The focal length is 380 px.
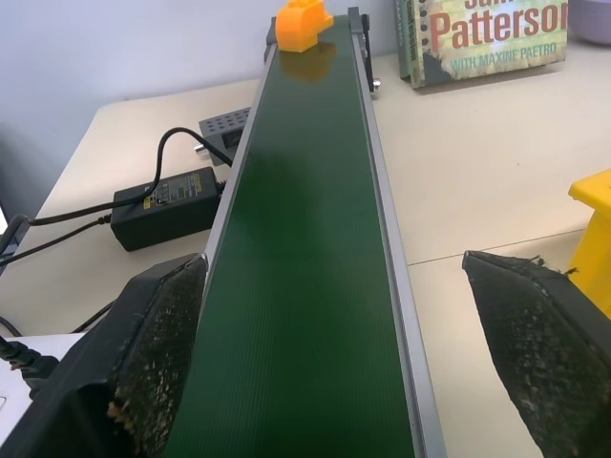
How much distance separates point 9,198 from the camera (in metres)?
0.66

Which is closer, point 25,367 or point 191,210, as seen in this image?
point 25,367

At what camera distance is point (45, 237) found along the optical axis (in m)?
0.34

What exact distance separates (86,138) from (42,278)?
10.31 inches

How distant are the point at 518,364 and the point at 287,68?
356 millimetres

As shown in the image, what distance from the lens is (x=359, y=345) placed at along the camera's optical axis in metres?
0.14

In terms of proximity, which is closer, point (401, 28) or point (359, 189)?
point (359, 189)

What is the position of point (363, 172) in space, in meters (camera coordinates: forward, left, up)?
(0.220, -0.033, 0.034)

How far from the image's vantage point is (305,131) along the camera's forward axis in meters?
0.27

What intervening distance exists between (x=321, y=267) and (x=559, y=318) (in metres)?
0.11

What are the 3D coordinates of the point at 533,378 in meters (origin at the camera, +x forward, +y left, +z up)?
(0.071, -0.043, -0.028)

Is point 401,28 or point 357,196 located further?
point 401,28

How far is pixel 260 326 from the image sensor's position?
0.15 metres

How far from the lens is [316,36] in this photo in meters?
0.41

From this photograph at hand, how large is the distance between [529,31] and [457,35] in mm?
83

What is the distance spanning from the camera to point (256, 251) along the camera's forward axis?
183mm

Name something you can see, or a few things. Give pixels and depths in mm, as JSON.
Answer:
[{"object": "black power brick", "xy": [167, 200], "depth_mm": 308}]

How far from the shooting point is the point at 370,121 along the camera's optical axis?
26.5cm
